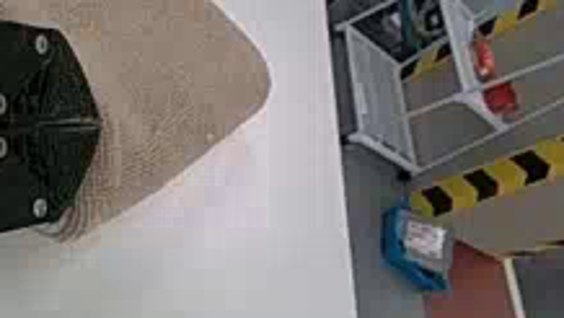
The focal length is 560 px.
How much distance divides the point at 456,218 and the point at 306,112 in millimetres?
2017

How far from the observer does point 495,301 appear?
2575 mm

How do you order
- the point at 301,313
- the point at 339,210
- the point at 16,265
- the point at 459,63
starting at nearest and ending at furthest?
1. the point at 16,265
2. the point at 301,313
3. the point at 339,210
4. the point at 459,63

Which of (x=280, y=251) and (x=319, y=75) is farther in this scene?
(x=319, y=75)

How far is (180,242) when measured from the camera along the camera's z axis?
0.993 ft

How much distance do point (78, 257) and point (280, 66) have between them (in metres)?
0.229

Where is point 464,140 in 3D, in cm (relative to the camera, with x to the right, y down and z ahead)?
(70.2, -7.1, 215.7)

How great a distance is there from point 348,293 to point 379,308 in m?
1.550

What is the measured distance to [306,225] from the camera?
15.08 inches

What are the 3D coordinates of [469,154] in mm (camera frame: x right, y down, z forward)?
(711, -21, 2128)

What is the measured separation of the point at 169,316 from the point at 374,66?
7.000ft

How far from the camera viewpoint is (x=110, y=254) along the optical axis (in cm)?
27.0

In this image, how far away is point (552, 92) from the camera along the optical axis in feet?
6.393

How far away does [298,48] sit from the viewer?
46.1 cm

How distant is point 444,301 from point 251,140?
2026 mm

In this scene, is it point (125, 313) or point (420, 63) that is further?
point (420, 63)

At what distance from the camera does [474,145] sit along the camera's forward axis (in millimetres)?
2113

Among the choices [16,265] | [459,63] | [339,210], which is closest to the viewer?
[16,265]

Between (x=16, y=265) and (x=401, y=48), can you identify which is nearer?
(x=16, y=265)

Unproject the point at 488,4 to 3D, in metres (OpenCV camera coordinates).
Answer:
(0.876, -0.662, 2.344)

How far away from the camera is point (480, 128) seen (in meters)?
2.121

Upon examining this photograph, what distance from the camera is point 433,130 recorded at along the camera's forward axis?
226.9 cm

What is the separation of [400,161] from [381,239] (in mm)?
334
